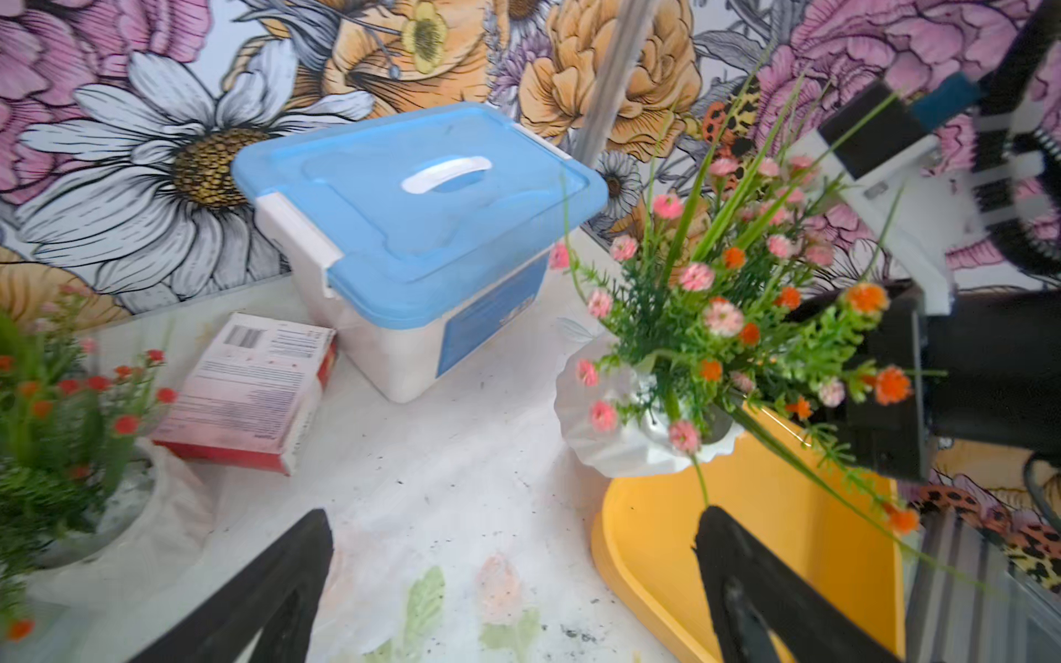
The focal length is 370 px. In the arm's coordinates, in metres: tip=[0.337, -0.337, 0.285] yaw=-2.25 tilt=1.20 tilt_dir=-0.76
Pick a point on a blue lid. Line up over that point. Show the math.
Blue lid: at (432, 191)
Where the gripper would land: (442, 627)
Gap right in the image ~ -0.062 m
Gap up in the image ~ 0.300 m
Image right, in the arm's axes = (cos(yaw), sin(yaw)) = (cos(-2.25), sin(-2.25)) = (-0.628, -0.778)
Image up, in the arm's axes = (-sin(yaw), cos(yaw)) = (0.778, -0.628)
Move = gap right * image right + gap up * image up = -0.062 * (-0.628, -0.778) + 0.300 * (0.778, -0.628) = (0.272, -0.140) m
Goal = tip + move = (0.337, -0.337) + (0.272, -0.140) = (0.609, -0.477) m
Length of the move = sqrt(0.272**2 + (-0.140)**2) = 0.306 m
Already lined up (within 0.02 m)? 0.306 >= 0.02, so no
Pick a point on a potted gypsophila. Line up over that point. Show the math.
Potted gypsophila: at (94, 491)
Where the gripper would land: (442, 627)
Gap right in the image ~ -0.221 m
Gap up in the image ~ 0.051 m
Image right, in the arm's axes = (cos(yaw), sin(yaw)) = (cos(-2.25), sin(-2.25)) = (-0.628, -0.778)
Image up, in the arm's axes = (-sin(yaw), cos(yaw)) = (0.778, -0.628)
Move = gap right * image right + gap up * image up = -0.221 * (-0.628, -0.778) + 0.051 * (0.778, -0.628) = (0.178, 0.140) m
Goal = tip + move = (0.337, -0.337) + (0.178, 0.140) = (0.515, -0.197) m
Length of the move = sqrt(0.178**2 + 0.140**2) = 0.226 m
Already lined up (within 0.02 m)? 0.226 >= 0.02, so no
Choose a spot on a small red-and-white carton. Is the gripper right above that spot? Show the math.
Small red-and-white carton: at (245, 408)
Where the gripper would land: (442, 627)
Gap right in the image ~ -0.194 m
Gap up in the image ~ 0.138 m
Image right, in the arm's axes = (cos(yaw), sin(yaw)) = (cos(-2.25), sin(-2.25)) = (-0.628, -0.778)
Image up, in the arm's axes = (-sin(yaw), cos(yaw)) = (0.778, -0.628)
Move = gap right * image right + gap up * image up = -0.194 * (-0.628, -0.778) + 0.138 * (0.778, -0.628) = (0.229, 0.064) m
Goal = tip + move = (0.337, -0.337) + (0.229, 0.064) = (0.566, -0.273) m
Length of the move = sqrt(0.229**2 + 0.064**2) = 0.238 m
Lined up (within 0.02 m)? 0.238 >= 0.02, so no
